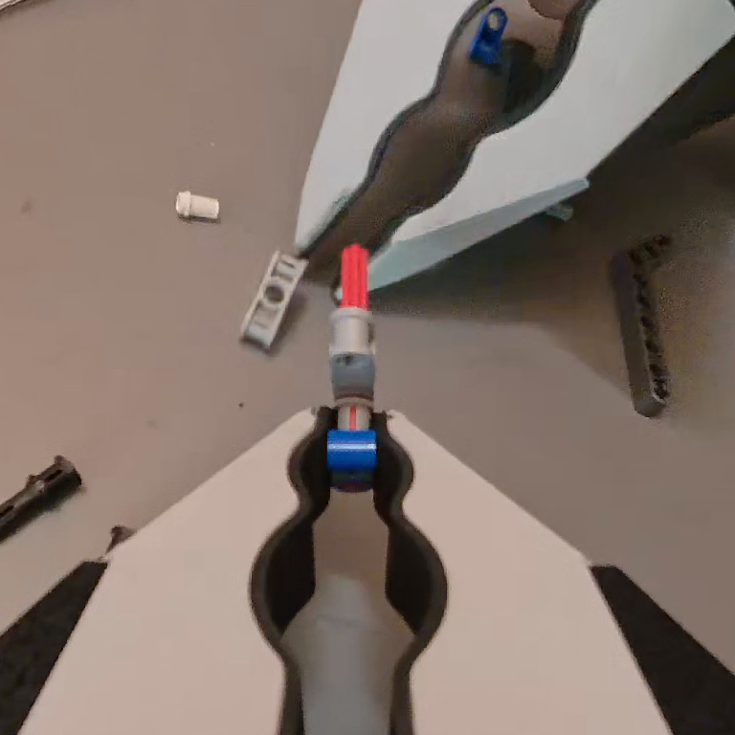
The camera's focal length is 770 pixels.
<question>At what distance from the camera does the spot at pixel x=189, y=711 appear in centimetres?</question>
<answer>The camera is 7.2 cm from the spot at pixel x=189, y=711.</answer>
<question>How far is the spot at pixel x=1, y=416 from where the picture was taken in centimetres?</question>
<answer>Roughly 15.9 cm from the viewpoint.</answer>
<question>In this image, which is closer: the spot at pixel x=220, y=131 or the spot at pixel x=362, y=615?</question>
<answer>The spot at pixel x=362, y=615, by the look of it.</answer>
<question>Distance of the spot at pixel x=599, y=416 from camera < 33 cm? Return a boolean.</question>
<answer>true</answer>
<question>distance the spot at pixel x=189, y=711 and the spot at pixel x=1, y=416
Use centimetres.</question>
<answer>Estimated: 10.8 cm.</answer>
